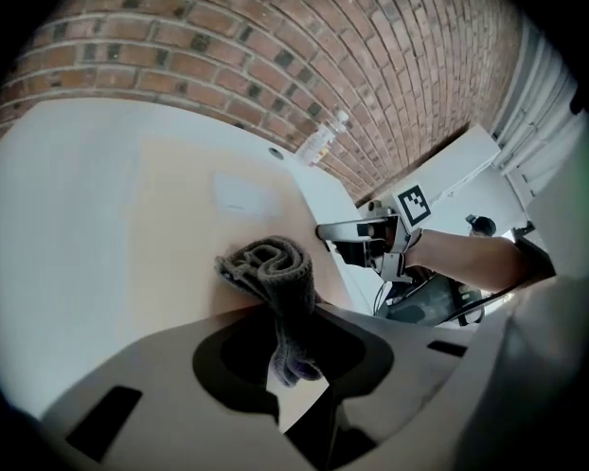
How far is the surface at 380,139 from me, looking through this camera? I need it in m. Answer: 0.596 m
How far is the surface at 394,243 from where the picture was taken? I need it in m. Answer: 0.187 m
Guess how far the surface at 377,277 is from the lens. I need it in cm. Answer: 48.8 cm
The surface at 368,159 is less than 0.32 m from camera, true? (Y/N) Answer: N
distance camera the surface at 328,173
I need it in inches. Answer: 26.7 in
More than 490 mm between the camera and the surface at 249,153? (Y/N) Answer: N
